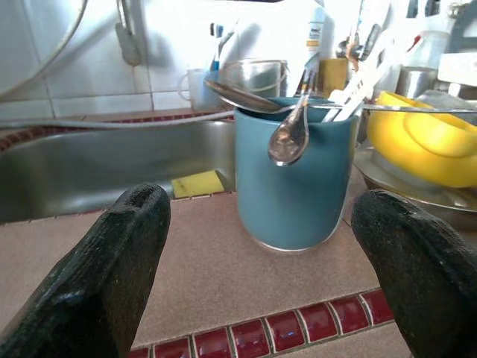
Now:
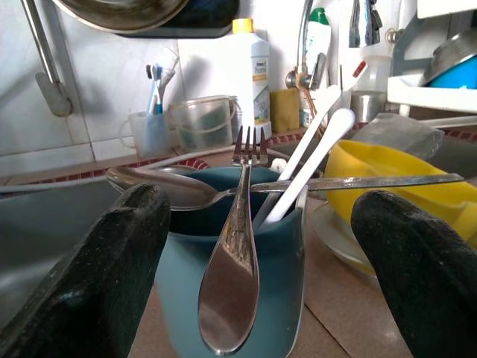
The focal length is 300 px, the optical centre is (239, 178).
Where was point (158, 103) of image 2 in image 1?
[216, 60]
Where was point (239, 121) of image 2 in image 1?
[288, 85]
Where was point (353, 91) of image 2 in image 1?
[403, 66]
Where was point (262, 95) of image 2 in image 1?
[313, 60]
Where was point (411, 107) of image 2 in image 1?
[461, 86]
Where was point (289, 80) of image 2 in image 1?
[339, 50]
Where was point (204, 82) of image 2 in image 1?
[256, 45]
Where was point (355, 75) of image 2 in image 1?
[407, 49]
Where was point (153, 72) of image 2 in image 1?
[216, 30]
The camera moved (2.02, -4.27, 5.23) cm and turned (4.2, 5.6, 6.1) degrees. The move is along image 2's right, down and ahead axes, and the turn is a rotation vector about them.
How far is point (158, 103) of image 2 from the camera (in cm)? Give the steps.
In image 1: (216, 60)
Lens distortion: small
Corrected for the turn = (216, 60) rotated by (-4.2, -5.6, -6.1) degrees = (176, 88)
Parallax in x = 176 - 158 = 18 px
Pixels from centre = 176 - 239 = -63 px
Depth = (focal length × move right - pixels from centre × move ahead) / parallax = (300 × 2.02 - (-63) × 5.23) / 18 = (606 - (-329.49)) / 18 = 935.49 / 18 = 52.0 cm
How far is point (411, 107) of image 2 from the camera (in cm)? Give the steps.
In image 1: (461, 86)
Lens distortion: small
Corrected for the turn = (461, 86) rotated by (-4.2, -5.6, -6.1) degrees = (406, 95)
Parallax in y = 95 - 107 = -12 px
Pixels from centre = 95 - 178 = -83 px
Depth = (focal length × move down - pixels from centre × move ahead) / parallax = (300 × (-4.27) - (-83) × 5.23) / (-12) = (-1281 - (-434.09)) / (-12) = -846.91 / (-12) = 70.6 cm
